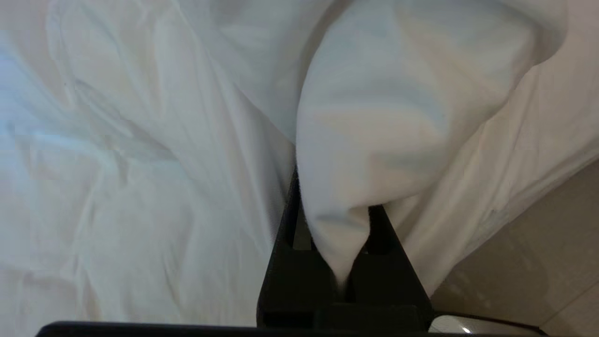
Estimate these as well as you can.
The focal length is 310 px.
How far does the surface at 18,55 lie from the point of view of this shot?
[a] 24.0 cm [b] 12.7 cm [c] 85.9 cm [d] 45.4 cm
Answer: a
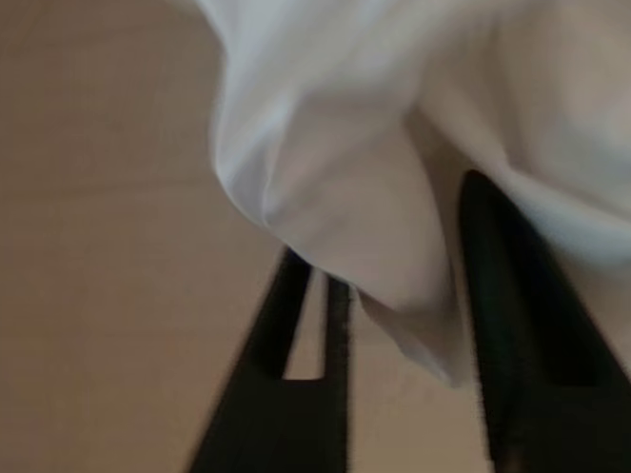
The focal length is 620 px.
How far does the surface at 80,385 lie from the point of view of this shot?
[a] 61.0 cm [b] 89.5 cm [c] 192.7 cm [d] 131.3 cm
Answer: b
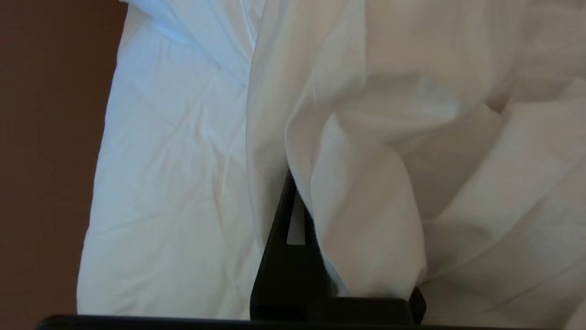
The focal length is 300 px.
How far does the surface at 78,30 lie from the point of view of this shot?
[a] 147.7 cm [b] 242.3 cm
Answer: a
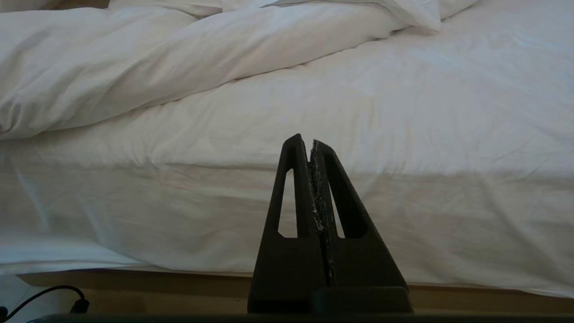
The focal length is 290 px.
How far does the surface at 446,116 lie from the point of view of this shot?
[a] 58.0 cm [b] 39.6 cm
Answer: b
